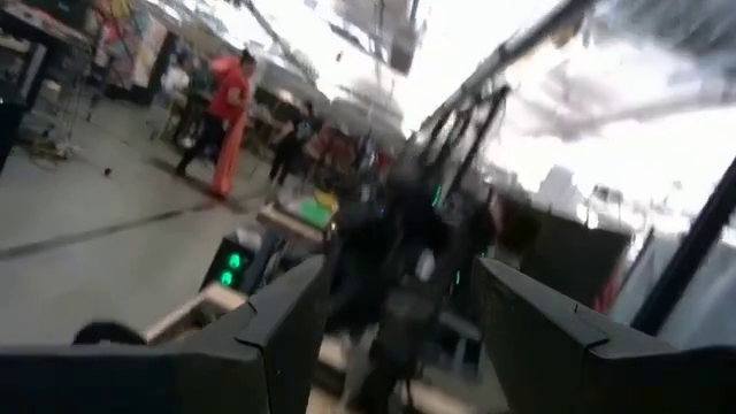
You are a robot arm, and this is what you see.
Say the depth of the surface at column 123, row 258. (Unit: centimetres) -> 247.7 cm
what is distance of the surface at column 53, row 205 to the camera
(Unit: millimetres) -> 2659 mm
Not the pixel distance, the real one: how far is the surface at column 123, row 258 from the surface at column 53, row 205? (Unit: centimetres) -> 75.0 cm
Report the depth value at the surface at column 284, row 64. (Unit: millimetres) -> 5113 mm
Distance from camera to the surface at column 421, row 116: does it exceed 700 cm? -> no
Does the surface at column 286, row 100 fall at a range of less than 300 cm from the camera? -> no
